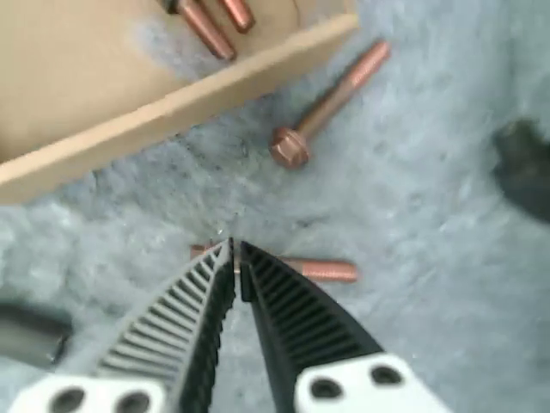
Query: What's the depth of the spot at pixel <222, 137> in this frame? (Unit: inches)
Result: Somewhere near 6.2 inches.
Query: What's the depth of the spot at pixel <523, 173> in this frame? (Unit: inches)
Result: Somewhere near 6.1 inches.
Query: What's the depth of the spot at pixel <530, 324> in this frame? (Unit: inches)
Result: Somewhere near 6.7 inches.
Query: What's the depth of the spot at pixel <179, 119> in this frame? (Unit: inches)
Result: Somewhere near 5.3 inches.
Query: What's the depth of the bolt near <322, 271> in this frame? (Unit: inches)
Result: Somewhere near 6.2 inches.
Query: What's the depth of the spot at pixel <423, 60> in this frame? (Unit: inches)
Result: Somewhere near 6.3 inches.
